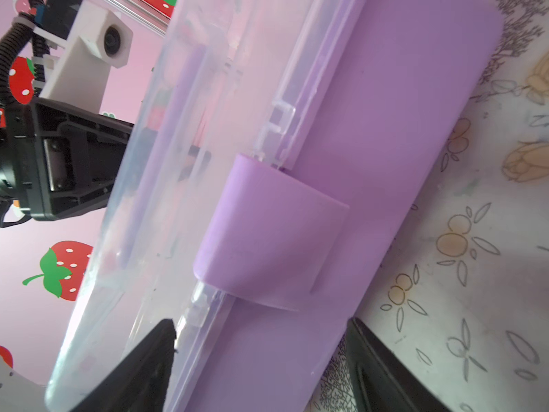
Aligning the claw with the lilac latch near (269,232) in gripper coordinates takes 0.2 in to the right and 1.5 in up.
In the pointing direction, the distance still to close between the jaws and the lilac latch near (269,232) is 0.5 in.
